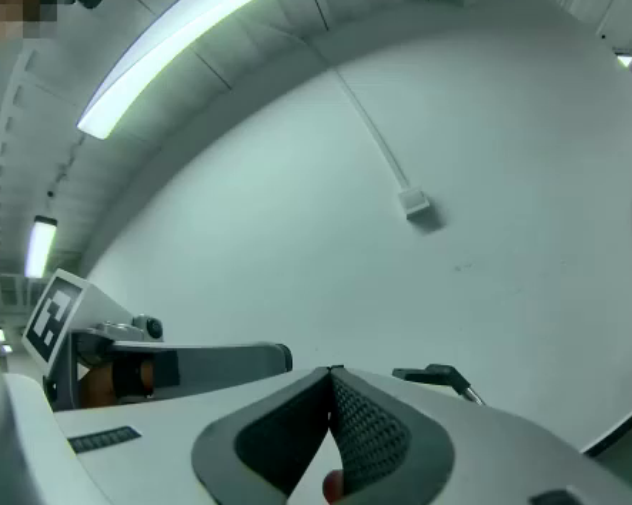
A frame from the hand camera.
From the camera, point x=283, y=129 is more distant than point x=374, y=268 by 248 mm.
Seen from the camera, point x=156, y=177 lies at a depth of 1432 mm.
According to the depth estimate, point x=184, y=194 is 1223 mm from the camera.
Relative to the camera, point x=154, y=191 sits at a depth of 1403 mm.
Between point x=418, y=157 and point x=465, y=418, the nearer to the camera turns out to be point x=465, y=418.
